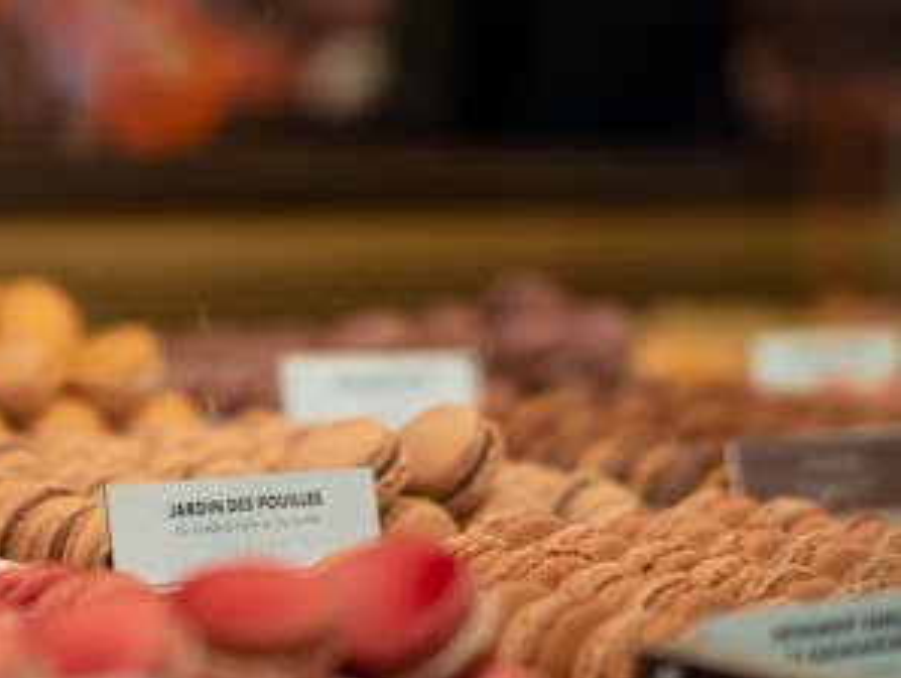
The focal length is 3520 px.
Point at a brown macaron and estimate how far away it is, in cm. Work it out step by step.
Position in the image: (452, 455)
Edge pixels: (430, 410), (479, 506)
Span in pixels = sqrt((479 - 430)**2 + (506 - 410)**2) = 108 px
Real span ~ 3.8 cm
Depth = focal length * real span / span in pixels = 3520 * 3.8 / 108 = 123.9 cm
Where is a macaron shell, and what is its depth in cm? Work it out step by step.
Position in the image: (258, 606)
Edge pixels: (173, 597), (334, 615)
Span in pixels = sqrt((334 - 173)**2 + (615 - 597)**2) = 162 px
Real span ~ 4.0 cm
Depth = focal length * real span / span in pixels = 3520 * 4.0 / 162 = 86.9 cm
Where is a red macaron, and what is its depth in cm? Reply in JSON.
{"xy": [261, 634], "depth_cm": 85.9}
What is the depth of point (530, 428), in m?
1.43
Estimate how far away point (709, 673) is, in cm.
89.1
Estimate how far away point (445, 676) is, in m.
0.91
